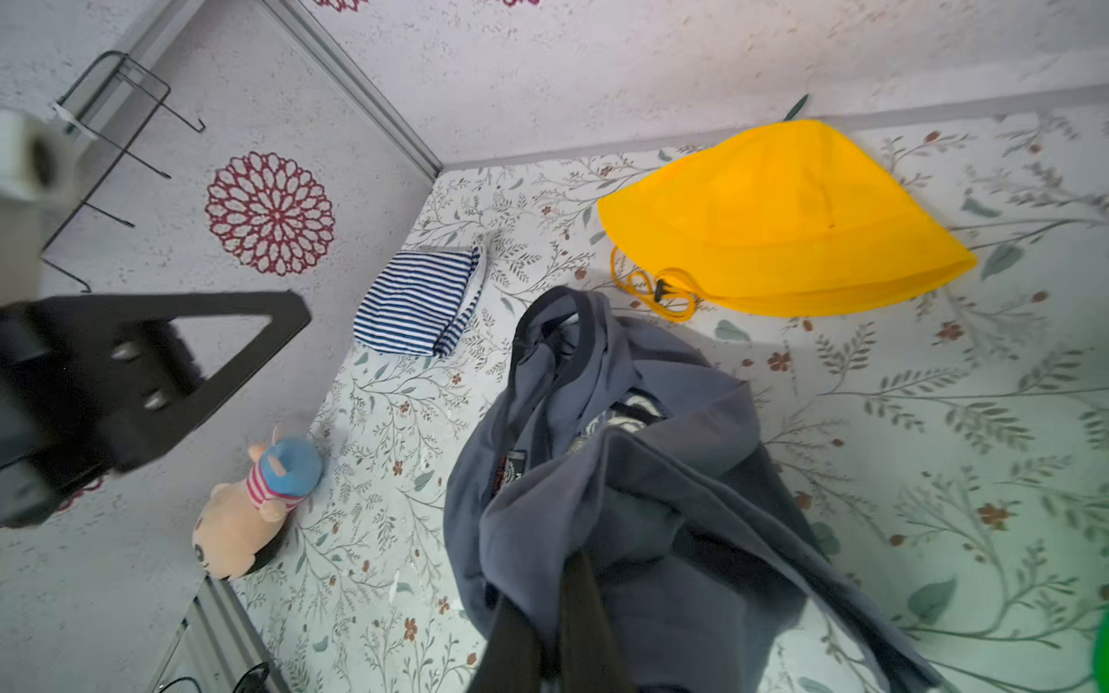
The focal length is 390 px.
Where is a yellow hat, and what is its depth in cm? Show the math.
Pixel: (776, 224)
Edge pixels: (743, 133), (820, 314)
Apparent size = √((820 − 743)² + (314 − 133)²) = 197 px
Actual size ≈ 18.9 cm
Depth = focal length × actual size / apparent size = 390 × 18.9 / 197 = 37.4 cm
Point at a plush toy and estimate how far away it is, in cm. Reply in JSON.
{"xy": [248, 509], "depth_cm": 49.3}
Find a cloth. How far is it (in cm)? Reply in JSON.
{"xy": [413, 316], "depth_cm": 53.4}
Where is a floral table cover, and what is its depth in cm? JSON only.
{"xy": [933, 408], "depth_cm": 26.4}
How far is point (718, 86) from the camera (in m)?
0.431
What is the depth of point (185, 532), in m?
0.572
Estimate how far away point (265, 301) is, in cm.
18.7
